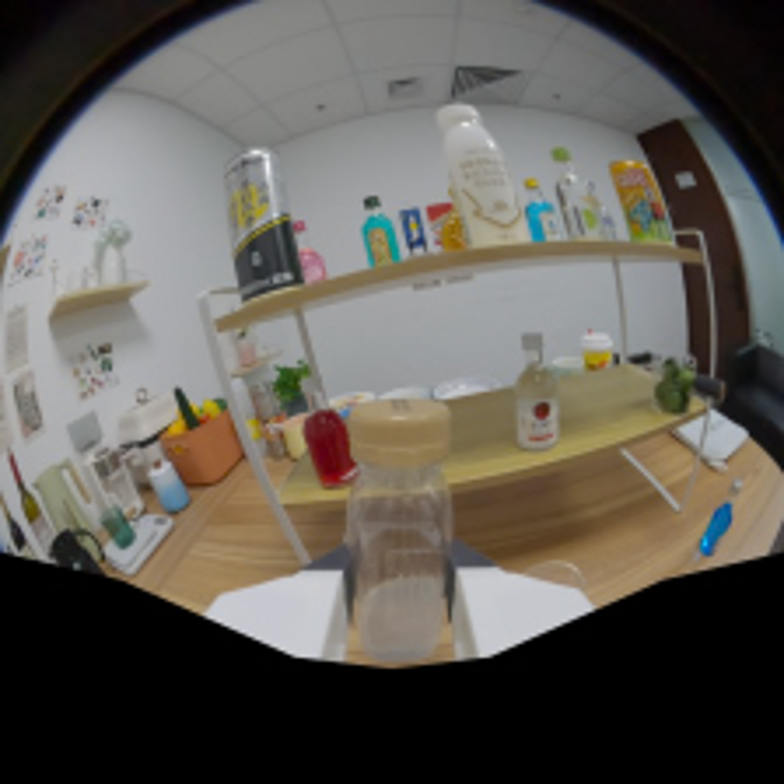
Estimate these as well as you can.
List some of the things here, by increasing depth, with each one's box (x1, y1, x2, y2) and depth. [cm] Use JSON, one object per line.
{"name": "clear glass bottle", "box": [553, 147, 602, 242], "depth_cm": 17.8}
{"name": "white bottle", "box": [438, 105, 528, 248], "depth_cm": 18.8}
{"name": "black and silver can", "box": [224, 150, 304, 301], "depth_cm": 19.7}
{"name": "clear glass bottle", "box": [514, 332, 560, 452], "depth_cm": 22.6}
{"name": "red liquid bottle", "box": [304, 378, 357, 486], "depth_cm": 24.9}
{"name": "clear glass bottle", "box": [525, 178, 564, 242], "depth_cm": 26.5}
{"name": "two-tier shelf rack", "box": [200, 231, 718, 564], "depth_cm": 26.8}
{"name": "teal bottle", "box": [364, 196, 399, 266], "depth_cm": 29.2}
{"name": "clear glass bottle", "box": [294, 220, 326, 284], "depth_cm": 31.1}
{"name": "yellow and white cup", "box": [581, 329, 612, 371], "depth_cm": 60.2}
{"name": "orange storage box", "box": [161, 410, 242, 486], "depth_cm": 60.8}

